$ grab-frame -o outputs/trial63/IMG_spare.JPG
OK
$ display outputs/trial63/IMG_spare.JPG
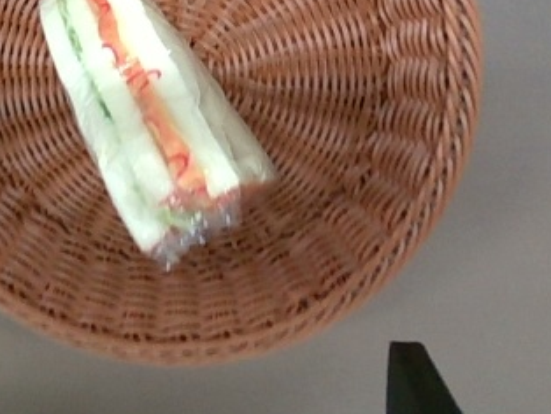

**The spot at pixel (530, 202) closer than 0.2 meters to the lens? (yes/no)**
no

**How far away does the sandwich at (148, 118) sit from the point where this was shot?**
0.27 meters

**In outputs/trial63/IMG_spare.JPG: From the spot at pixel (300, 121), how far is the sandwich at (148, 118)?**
0.11 meters

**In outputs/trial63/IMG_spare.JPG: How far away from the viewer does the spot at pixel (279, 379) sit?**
0.43 meters

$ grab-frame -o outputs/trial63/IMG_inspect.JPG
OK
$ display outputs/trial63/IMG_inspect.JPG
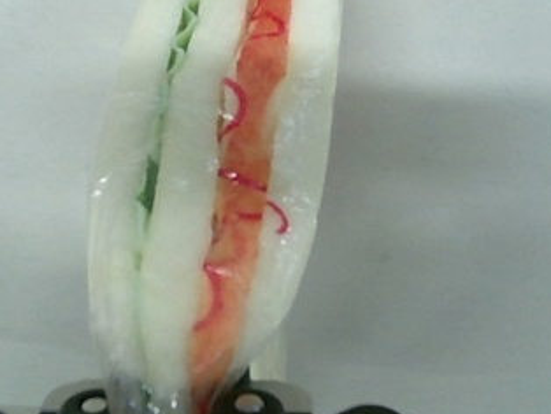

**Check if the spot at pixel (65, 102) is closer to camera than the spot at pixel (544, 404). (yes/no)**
yes

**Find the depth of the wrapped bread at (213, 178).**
0.13 meters

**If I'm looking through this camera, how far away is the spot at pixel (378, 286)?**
0.27 meters

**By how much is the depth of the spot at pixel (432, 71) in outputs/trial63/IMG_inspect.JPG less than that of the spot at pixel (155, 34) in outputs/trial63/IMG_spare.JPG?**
0.04 meters

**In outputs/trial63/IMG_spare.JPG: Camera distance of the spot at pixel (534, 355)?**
0.43 meters

